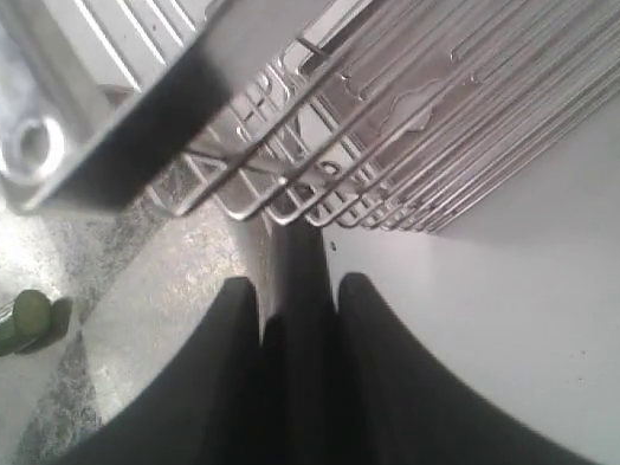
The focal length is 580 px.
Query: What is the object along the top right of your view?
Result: a metal wire rack
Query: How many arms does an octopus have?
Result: An octopus has eight arms.
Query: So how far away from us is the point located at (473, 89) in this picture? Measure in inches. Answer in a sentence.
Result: The camera sees the point located at (473, 89) at a depth of 10.1 inches.
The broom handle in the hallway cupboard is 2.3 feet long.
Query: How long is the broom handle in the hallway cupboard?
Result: 2.3 feet
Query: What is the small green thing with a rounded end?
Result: a green, rounded-tip object, possibly a vegetable
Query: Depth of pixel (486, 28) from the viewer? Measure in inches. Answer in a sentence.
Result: The camera sees pixel (486, 28) at a depth of 10.1 inches.
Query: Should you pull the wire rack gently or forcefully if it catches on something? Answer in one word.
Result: Gently
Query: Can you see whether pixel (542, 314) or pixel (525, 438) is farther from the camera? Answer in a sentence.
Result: Seen from the camera, of pixel (542, 314) and pixel (525, 438) the further one is pixel (542, 314).
